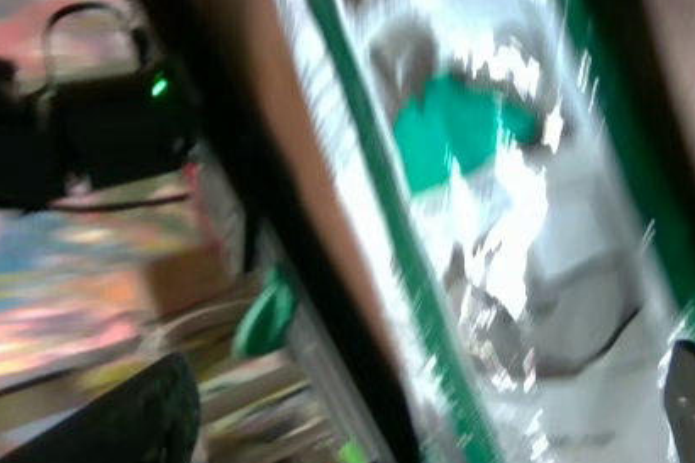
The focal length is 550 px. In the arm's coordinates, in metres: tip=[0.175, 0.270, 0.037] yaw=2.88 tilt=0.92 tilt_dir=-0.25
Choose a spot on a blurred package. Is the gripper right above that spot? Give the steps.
Blurred package: pixel (538, 214)
Spot straight below the gripper: (550, 323)
Offset right in the image ≈ -0.007 m
Offset up in the image ≈ 0.022 m
Image right, in the arm's axes = (cos(yaw), sin(yaw)) = (cos(2.88), sin(2.88)) = (-0.966, 0.259)
Image up, in the arm's axes = (-sin(yaw), cos(yaw)) = (-0.259, -0.966)
Move = offset right · image right + offset up · image up = -0.007 · (-0.966, 0.259) + 0.022 · (-0.259, -0.966) = (0.001, -0.023) m
Goal = tip + move = (0.175, 0.270) + (0.001, -0.023) = (0.176, 0.247) m
Length of the move = √(0.001² + (-0.023)²) = 0.023 m
Lined up (within 0.02 m)? 0.023 ≥ 0.02, so no
